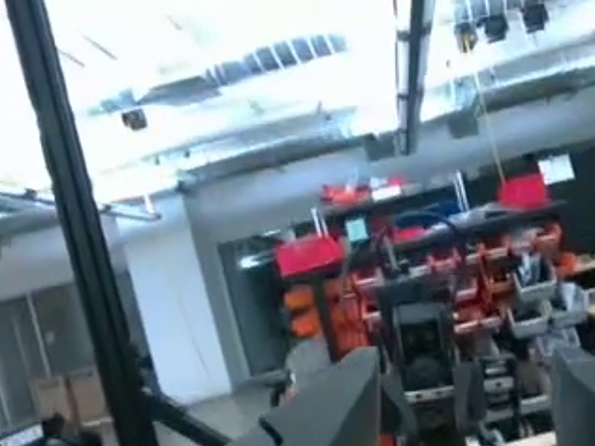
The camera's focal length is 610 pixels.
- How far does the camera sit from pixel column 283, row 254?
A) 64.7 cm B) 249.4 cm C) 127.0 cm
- B
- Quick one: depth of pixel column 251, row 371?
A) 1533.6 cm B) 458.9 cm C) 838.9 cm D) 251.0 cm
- B
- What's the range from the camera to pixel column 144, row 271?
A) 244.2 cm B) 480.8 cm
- B
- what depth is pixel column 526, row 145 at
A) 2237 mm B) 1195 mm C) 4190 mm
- C
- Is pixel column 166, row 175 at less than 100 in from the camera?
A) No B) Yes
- A
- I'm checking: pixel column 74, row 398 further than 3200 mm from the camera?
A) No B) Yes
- B
